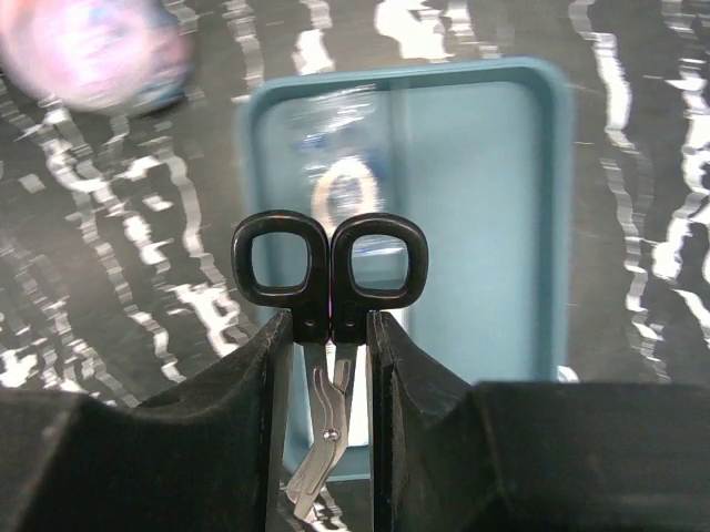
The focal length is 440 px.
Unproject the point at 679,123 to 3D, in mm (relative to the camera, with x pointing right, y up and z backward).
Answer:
(173, 78, -230)

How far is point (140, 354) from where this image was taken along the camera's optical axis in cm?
25.9

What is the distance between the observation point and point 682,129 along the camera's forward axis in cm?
23.1

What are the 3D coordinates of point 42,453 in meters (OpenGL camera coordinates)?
(-0.022, -0.013, -0.030)

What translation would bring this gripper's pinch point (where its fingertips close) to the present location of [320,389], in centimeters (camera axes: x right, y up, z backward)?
(-0.5, -2.7, -1.1)

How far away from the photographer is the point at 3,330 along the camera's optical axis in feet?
0.84

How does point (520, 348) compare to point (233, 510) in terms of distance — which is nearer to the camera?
point (233, 510)

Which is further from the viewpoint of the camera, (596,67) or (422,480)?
(596,67)

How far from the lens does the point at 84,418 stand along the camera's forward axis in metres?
0.03

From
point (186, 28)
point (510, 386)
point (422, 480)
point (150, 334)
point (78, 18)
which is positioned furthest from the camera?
point (150, 334)

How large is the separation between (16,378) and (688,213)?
0.41 metres

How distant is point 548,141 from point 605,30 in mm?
62

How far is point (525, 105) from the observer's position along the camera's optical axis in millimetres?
228

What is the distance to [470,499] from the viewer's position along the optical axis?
0.04 m

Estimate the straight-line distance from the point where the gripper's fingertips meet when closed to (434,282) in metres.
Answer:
0.11

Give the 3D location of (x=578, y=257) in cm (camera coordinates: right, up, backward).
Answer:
(12.7, 0.7, -24.7)

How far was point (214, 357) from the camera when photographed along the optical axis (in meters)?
0.26

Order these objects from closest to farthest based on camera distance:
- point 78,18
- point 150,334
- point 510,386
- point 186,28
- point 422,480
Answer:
1. point 510,386
2. point 422,480
3. point 78,18
4. point 186,28
5. point 150,334

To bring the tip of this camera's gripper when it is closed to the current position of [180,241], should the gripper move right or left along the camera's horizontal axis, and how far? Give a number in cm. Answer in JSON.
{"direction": "left", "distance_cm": 9.0}

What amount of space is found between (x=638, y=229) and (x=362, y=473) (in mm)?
220

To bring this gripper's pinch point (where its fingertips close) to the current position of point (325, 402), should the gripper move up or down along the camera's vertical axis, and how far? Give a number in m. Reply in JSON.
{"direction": "down", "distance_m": 0.033}

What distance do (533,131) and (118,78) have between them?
200mm

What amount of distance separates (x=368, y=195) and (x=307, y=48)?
81 mm

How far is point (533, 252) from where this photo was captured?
245mm

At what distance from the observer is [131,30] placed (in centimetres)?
17.4

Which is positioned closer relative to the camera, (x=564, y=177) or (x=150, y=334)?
(x=564, y=177)

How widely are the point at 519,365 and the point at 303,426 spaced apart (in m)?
0.14
